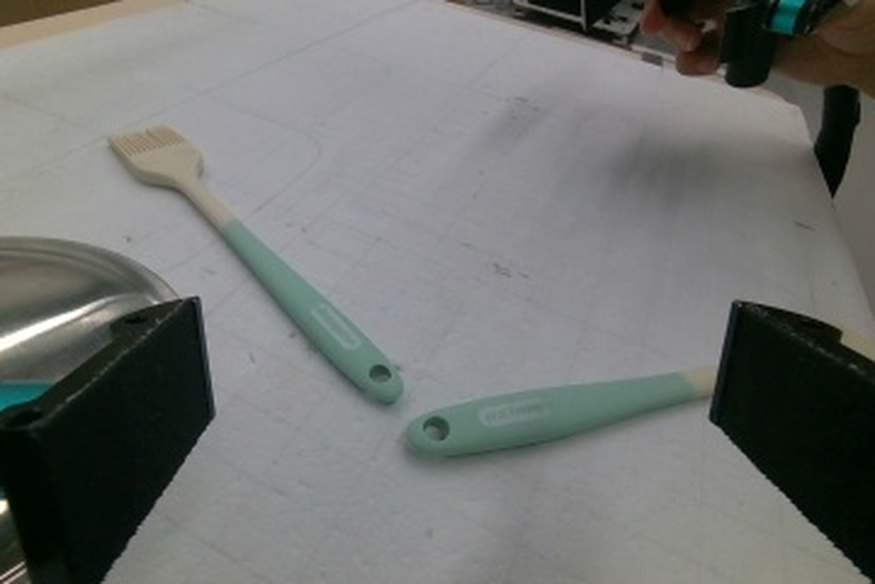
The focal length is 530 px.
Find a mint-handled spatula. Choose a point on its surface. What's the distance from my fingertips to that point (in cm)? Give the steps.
Where the fingertips would meet: pixel (453, 327), depth ≈ 11.4 cm
Mint-handled spatula: pixel (531, 417), depth ≈ 17.0 cm
Ahead = object depth − fingertip depth = 17.0 − 11.4 = 5.6 cm
Right of the fingertips ≈ 3.0 cm
Down from the fingertips ≈ 3.3 cm
Distance = √(ahead² + right² + down²) = √(5.6² + 3.0² + 3.3²) = 7.2 cm
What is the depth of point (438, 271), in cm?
22.9
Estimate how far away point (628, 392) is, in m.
0.186
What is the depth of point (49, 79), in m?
0.312
